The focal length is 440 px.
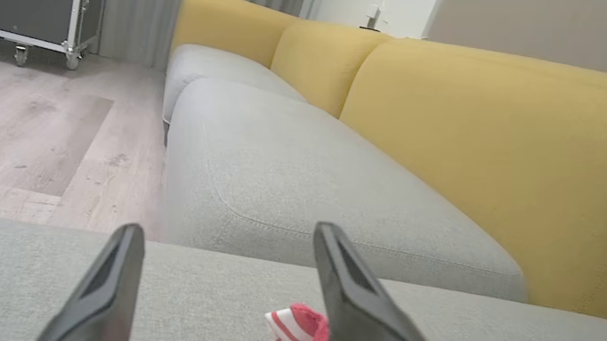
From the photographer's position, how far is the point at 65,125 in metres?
1.579

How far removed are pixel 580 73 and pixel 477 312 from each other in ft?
2.196

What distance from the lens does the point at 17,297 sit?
0.763ft

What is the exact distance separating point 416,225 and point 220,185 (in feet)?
1.031

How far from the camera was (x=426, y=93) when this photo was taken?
126.2 centimetres

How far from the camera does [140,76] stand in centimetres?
295.4

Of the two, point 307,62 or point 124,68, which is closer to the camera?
point 307,62

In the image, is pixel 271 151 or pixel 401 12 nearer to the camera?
pixel 271 151

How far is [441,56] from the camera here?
129.7 cm

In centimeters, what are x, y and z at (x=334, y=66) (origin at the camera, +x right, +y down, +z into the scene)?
(11.5, -41.8, 183.5)

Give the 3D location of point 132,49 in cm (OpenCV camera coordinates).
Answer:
(-134.3, -96.2, 331.5)

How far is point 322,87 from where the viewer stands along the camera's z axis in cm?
189.1

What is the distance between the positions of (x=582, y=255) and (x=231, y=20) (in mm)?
2312

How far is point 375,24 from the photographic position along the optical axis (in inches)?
92.45

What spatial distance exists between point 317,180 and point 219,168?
0.527 ft

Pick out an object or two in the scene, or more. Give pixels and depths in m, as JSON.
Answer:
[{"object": "yellow backrest", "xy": [546, 148], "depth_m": 0.871}]

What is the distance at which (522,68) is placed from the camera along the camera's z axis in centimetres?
103.6

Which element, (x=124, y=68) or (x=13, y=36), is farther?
(x=124, y=68)
